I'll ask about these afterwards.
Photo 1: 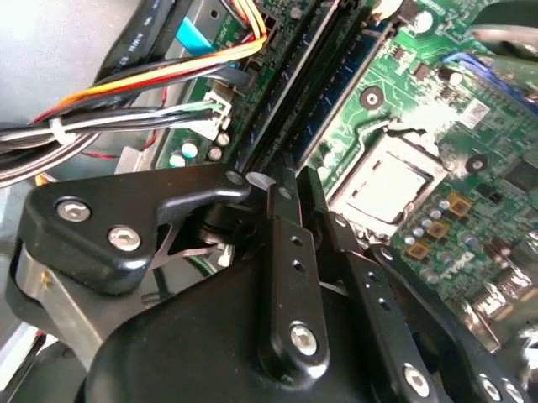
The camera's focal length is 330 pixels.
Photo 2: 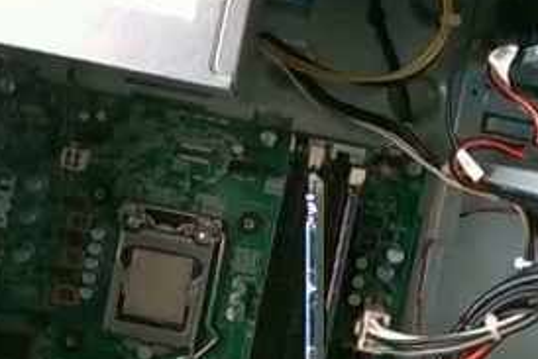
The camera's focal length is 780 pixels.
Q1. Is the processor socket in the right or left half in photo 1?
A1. right

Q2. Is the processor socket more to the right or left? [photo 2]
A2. left

